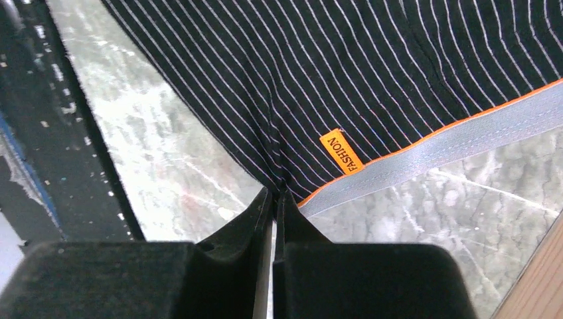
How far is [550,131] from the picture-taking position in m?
0.127

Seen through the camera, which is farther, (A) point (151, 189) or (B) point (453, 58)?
(A) point (151, 189)

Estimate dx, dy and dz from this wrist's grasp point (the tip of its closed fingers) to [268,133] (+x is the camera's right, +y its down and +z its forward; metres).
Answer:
(-0.004, -0.031, 0.003)

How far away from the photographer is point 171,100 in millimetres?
158

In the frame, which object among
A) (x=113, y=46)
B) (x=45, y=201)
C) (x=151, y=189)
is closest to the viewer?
(x=113, y=46)

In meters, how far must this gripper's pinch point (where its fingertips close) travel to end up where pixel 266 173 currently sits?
0.016

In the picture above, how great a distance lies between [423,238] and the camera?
0.168 m

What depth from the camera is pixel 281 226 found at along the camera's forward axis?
92 millimetres

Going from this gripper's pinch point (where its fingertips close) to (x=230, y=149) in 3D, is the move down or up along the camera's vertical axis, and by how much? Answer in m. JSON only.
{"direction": "up", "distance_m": 0.024}

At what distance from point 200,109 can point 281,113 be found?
44mm

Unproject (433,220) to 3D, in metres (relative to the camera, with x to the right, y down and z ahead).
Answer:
(0.083, 0.035, 0.161)

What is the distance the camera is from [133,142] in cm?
17.7

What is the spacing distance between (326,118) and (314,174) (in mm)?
32

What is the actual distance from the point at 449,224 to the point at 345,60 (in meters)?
0.108

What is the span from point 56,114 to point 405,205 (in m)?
0.218

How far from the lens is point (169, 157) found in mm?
178

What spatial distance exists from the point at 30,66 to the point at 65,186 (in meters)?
0.085

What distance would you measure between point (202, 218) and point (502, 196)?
0.177 m

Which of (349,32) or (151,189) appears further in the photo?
(151,189)

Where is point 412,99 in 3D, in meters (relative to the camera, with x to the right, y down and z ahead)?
(0.057, -0.027, 0.131)

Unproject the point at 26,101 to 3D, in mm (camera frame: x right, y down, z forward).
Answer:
(-162, -35, 177)

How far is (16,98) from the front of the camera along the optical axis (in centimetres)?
17.7

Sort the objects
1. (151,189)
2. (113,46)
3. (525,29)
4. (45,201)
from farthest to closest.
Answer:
1. (45,201)
2. (151,189)
3. (113,46)
4. (525,29)

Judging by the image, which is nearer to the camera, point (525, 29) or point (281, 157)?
point (525, 29)

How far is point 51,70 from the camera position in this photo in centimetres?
16.4

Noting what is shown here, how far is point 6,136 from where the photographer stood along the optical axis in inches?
7.51

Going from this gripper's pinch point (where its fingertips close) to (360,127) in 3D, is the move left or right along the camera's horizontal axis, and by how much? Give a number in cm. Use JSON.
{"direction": "right", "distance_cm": 4.2}
